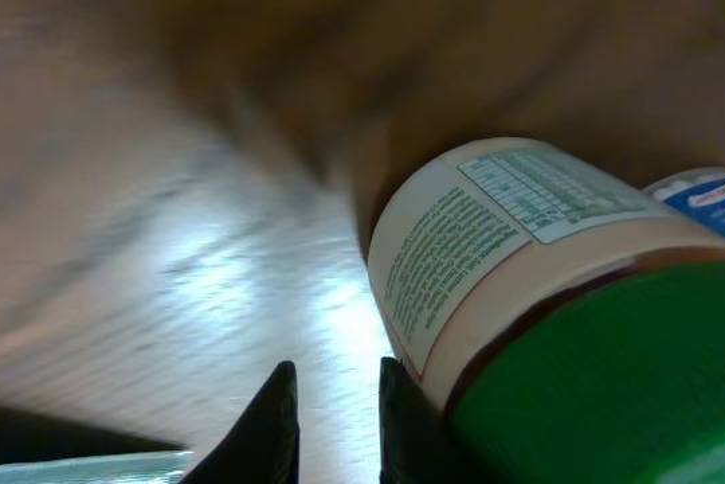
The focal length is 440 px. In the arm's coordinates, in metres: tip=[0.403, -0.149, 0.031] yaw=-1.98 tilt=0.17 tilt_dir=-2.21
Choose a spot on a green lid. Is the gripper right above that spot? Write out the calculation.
Green lid: at (619, 398)
Where the gripper would land: (309, 292)
Error right in the picture ≈ 0.034 m
Error up in the picture ≈ 0.029 m (as if seen from straight overhead; perspective puts the point's pixel below the landing spot)
Picture right, in the arm's axes = (cos(yaw), sin(yaw)) = (cos(-1.98), sin(-1.98)) = (-0.398, -0.917)
Picture up, in the arm's axes = (-sin(yaw), cos(yaw)) = (0.917, -0.398)
Move = error right × picture right + error up × picture up = 0.034 × (-0.398, -0.917) + 0.029 × (0.917, -0.398) = (0.013, -0.043) m
Target = tip + move = (0.403, -0.149) + (0.013, -0.043) = (0.416, -0.192) m
Distance to move = √(0.013² + (-0.043)²) = 0.045 m
Lined up (within 0.02 m)? 0.045 ≥ 0.02, so no
